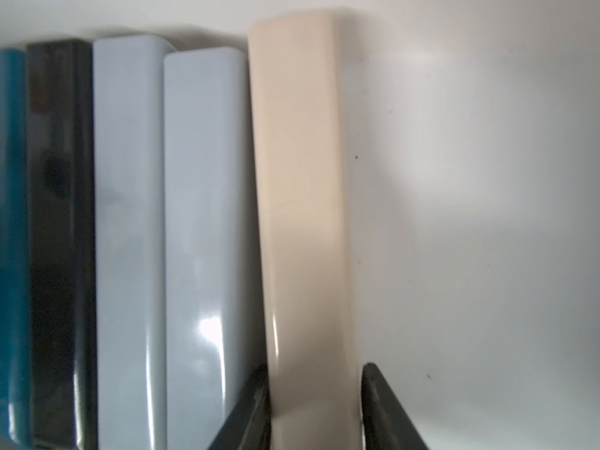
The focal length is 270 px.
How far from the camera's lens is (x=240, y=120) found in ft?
0.27

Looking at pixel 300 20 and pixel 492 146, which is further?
pixel 492 146

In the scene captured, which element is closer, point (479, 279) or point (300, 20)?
point (300, 20)

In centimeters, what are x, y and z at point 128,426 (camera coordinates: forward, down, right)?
(9.2, 6.2, -5.6)

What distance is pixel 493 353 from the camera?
0.314 ft

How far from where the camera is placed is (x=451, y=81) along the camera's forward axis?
9.9 cm

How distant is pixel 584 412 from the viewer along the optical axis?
8.8 cm

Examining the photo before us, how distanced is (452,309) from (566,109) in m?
0.08

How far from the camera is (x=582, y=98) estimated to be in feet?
0.29

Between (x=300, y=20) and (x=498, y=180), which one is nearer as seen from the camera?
(x=300, y=20)

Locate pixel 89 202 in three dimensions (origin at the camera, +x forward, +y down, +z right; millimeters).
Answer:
(94, -7, -69)

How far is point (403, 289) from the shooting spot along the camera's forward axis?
0.341 ft

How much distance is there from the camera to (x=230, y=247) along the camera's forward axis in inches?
3.24

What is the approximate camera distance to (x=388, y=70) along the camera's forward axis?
10.5 centimetres

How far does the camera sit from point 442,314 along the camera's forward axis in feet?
0.33

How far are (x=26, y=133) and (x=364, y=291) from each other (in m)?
0.13

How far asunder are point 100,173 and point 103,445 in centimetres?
8.5

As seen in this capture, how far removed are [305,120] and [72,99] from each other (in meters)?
0.08

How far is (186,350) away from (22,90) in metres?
0.10

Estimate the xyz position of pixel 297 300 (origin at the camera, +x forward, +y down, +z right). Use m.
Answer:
(0.074, 0.020, 0.000)

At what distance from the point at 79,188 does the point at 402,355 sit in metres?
0.13
